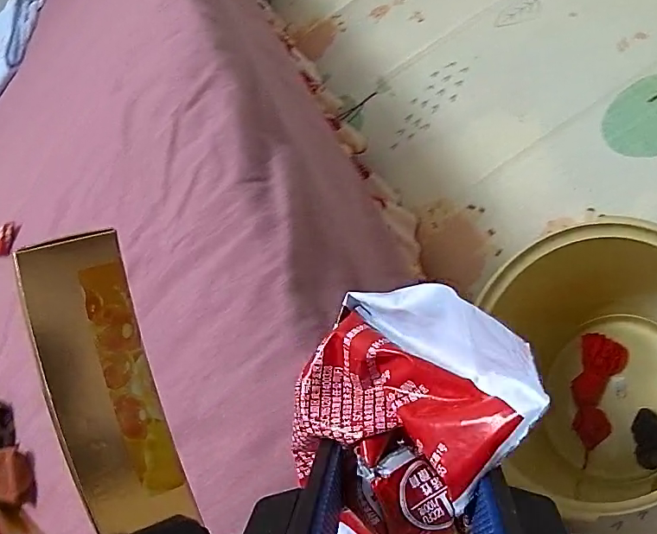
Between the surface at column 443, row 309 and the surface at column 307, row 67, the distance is 983mm.
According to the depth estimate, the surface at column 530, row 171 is 818mm from the camera.
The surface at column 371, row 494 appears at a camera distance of 107mm.
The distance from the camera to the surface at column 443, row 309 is 112mm.
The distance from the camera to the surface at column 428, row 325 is 111mm.
